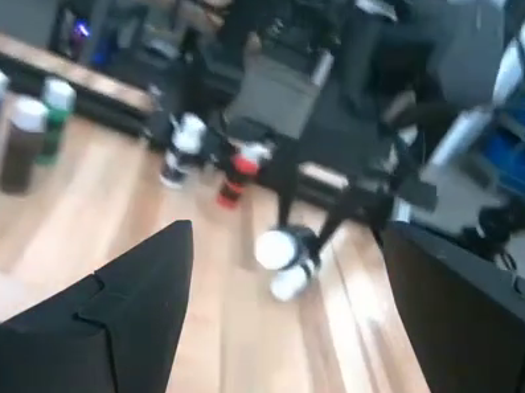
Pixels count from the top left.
> Does reaching the green bottle at (x=58, y=94) mean moving the hand left or right?
Left, as far as I can tell.
> what sideways move puts the gripper in line with the small dark paint bottle at (x=25, y=136)? Measure in meters.
Best guess: 0.24 meters to the left.
> tcp to the green bottle at (x=58, y=94) along the approach axis, how far
Measure in meters.
I'd say 0.37 meters.
> Is the white cap at (x=28, y=110) left or right of the gripper, and by how much? Measure in meters.
0.24 meters to the left, roughly.
> How far ahead of your fingertips is the white cap at (x=28, y=110), counting only the way the gripper faces? Measure in meters.
Approximately 0.31 meters.
> How far in the gripper's pointing direction does the small dark paint bottle at (x=25, y=136) lie beyond the fingertips? Measure in meters.
Still 0.31 meters.
